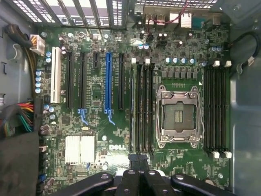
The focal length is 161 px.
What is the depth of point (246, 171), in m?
0.24
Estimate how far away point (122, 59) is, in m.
0.26
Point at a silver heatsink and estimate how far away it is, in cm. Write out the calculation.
Pixel: (80, 149)
Edge pixels: (65, 150), (94, 150)
Apparent size = 94 - 65 = 29 px
Physical size ≈ 4.5 cm
Depth = focal length · physical size / apparent size = 161 · 4.5 / 29 = 25.0 cm
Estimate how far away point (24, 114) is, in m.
0.22
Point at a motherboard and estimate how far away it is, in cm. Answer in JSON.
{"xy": [123, 135], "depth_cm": 26.0}
